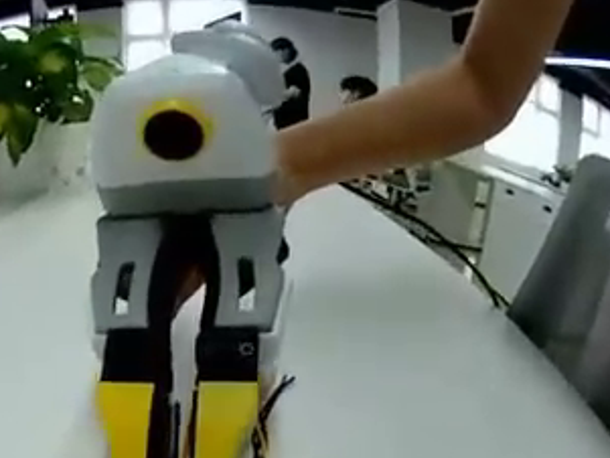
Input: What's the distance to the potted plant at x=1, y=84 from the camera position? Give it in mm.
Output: The camera is 467 mm from the potted plant at x=1, y=84.
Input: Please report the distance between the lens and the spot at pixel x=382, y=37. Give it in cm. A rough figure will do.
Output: That's 502 cm.
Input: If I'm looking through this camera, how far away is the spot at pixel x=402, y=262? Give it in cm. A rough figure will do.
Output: 44 cm, roughly.
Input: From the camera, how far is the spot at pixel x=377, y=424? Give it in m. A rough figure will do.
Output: Close to 0.19 m.
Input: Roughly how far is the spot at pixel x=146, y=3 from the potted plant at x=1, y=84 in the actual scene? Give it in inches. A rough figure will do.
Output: About 200 in, straight-line.
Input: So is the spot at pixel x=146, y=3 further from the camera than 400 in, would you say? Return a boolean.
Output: False
